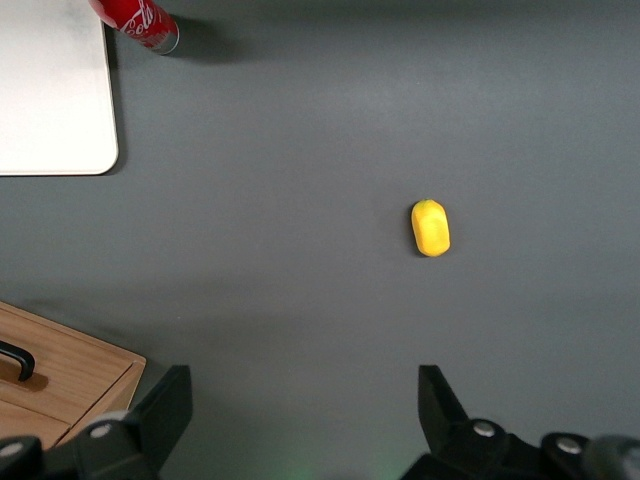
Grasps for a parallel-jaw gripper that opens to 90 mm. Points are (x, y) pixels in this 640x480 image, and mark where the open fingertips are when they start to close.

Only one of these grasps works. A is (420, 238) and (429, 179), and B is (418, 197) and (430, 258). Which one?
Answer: B

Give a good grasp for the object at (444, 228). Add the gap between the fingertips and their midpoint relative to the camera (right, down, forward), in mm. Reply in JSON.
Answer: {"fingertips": [[405, 232], [449, 222]], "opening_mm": 64, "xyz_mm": [146, -18, 549]}

